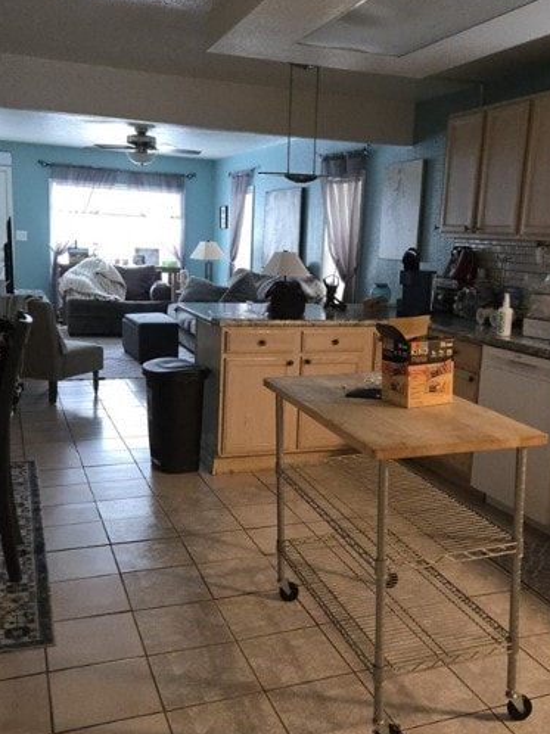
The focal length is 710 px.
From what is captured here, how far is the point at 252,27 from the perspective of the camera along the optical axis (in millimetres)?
3217

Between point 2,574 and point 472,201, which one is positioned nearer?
point 2,574

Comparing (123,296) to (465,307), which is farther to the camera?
(123,296)

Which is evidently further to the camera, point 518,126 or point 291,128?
point 291,128

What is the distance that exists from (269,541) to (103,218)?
8452mm

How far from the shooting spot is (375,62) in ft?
12.5

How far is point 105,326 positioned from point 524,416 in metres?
6.47

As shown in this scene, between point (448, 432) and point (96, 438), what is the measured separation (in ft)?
10.8

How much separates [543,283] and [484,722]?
8.94 ft

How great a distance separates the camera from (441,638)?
2.42 meters

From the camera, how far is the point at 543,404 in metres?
3.26

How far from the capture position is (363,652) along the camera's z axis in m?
2.29

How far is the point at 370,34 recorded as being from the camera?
333 cm

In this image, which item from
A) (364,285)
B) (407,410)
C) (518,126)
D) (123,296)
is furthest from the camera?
(123,296)

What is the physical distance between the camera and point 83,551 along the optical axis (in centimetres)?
308

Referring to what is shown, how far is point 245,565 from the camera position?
300cm

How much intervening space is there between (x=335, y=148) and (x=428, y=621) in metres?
5.43

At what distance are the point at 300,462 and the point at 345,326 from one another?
33.6 inches

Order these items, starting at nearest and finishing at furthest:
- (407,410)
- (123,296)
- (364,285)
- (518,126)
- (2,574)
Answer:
1. (407,410)
2. (2,574)
3. (518,126)
4. (364,285)
5. (123,296)

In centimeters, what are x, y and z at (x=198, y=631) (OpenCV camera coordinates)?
(-26, 92, 250)

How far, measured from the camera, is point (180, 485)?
390 cm

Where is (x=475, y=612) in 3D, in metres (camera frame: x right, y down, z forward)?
(0.71, 0.86, 2.50)

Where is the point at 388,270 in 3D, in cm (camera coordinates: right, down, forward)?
(96, -81, 598)
